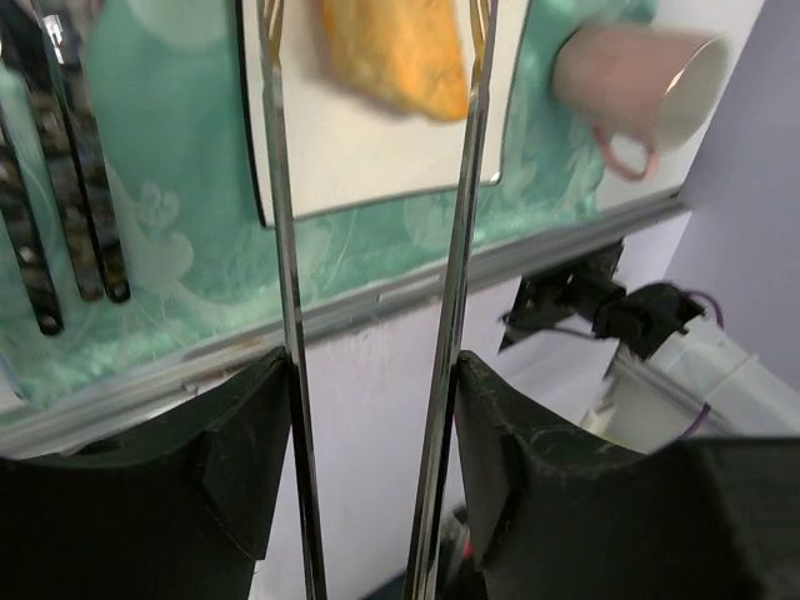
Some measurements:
Estimate the left/right move needed to align the gripper with the long yellow-orange roll. (Unit: cm) Tell me briefly. -> 0.7 centimeters right or so.
Along the approach vector, what's the offset from the TCP to the long yellow-orange roll (cm)? Tell me briefly. -> 18.3 centimeters ahead.
